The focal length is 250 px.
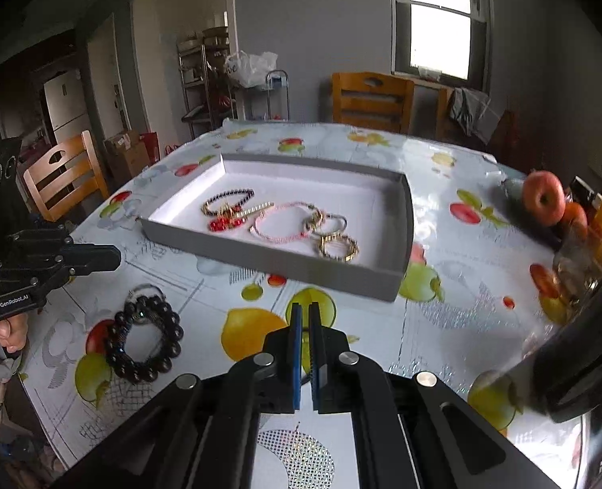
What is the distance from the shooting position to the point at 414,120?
42.15 inches

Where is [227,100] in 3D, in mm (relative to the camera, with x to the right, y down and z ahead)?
(-802, -1573, 2279)

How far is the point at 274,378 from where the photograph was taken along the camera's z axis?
7.3cm

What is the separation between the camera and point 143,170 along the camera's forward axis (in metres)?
1.81

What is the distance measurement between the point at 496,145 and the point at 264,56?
1224mm

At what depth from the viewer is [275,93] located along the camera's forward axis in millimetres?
1223

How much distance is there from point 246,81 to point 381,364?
1332 mm

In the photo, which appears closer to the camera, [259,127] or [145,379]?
[145,379]

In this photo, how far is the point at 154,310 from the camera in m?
0.19

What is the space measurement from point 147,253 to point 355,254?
243mm

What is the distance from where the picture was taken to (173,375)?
0.506ft

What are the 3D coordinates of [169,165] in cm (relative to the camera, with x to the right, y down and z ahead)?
(-29.3, -17.8, 47.6)

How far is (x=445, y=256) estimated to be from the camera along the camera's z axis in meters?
0.24

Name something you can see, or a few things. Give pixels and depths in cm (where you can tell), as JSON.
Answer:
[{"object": "grey tray", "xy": [394, 285], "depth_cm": 18.6}, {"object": "dark bead bracelet", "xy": [143, 343]}]

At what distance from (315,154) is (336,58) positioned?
103.8cm

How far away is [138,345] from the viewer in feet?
0.56

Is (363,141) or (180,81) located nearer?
(363,141)

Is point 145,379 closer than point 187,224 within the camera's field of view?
Yes
